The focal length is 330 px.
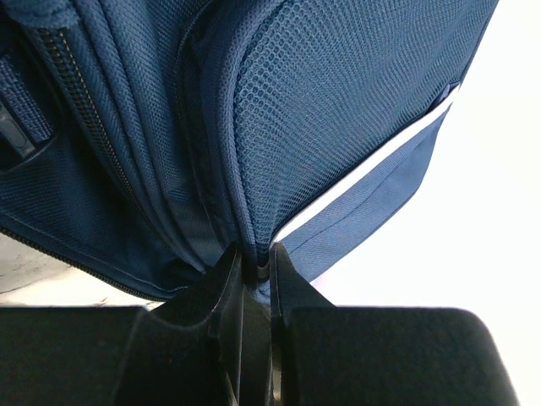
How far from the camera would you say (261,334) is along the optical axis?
17.8 centimetres

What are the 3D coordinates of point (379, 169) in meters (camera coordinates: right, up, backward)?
(0.062, 0.022, -0.193)

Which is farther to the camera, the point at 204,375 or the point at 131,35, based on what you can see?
the point at 131,35

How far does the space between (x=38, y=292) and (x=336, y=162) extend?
0.586 feet

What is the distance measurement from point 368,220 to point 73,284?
0.628 feet

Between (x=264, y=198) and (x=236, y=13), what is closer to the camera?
(x=236, y=13)

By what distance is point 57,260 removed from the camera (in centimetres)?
18.3

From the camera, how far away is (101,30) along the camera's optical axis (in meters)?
0.079

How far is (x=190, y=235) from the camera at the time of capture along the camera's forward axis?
0.143 m

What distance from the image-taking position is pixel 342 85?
12.9cm

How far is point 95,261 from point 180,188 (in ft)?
0.176

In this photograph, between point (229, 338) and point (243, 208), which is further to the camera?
point (243, 208)

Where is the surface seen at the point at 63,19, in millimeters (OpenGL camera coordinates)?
(-48, 43, -76)

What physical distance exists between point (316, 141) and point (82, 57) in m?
0.086

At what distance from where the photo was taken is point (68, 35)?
7.8 cm

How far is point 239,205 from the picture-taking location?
0.116 m

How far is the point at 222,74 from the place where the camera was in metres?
0.091
